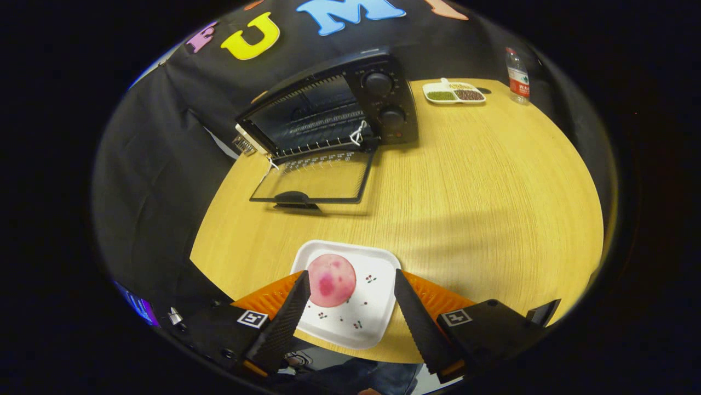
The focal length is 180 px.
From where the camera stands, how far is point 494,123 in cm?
22.5

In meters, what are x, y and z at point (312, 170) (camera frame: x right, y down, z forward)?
(-0.087, -0.078, 0.351)

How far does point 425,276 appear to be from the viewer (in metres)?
0.175

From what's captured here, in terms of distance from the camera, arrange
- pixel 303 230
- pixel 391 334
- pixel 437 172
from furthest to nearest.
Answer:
pixel 303 230 → pixel 437 172 → pixel 391 334

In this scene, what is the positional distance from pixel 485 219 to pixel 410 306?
0.485ft

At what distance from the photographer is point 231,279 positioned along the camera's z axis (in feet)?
1.026

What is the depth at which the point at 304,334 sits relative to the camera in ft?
0.622

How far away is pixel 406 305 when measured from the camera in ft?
0.335

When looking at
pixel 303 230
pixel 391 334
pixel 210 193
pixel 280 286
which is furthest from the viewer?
pixel 210 193

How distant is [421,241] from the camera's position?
0.196m

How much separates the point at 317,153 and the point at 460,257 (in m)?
0.305

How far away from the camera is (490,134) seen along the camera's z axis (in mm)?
221

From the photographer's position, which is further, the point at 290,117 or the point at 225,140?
the point at 225,140

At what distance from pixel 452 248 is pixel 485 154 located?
0.172 m

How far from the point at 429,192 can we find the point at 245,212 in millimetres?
440

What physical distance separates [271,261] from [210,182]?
969 mm

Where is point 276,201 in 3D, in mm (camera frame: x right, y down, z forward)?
(-137, -7, 292)

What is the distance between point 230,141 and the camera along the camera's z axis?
0.902 metres

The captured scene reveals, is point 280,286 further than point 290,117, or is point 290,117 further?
point 290,117

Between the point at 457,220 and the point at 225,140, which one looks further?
the point at 225,140

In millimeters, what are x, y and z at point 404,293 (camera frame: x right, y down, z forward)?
(35, 72, 110)

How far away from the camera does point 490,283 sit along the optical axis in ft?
0.438

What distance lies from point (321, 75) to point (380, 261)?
0.284 meters
